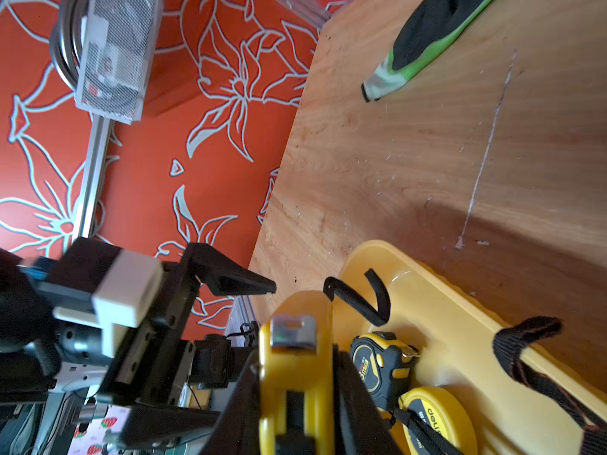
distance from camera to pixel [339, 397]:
8 centimeters
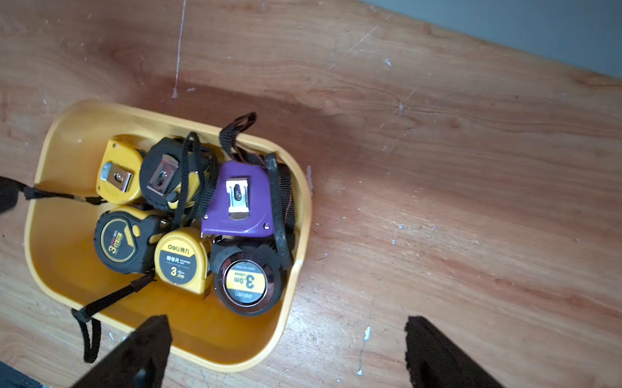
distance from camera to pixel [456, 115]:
23 centimeters
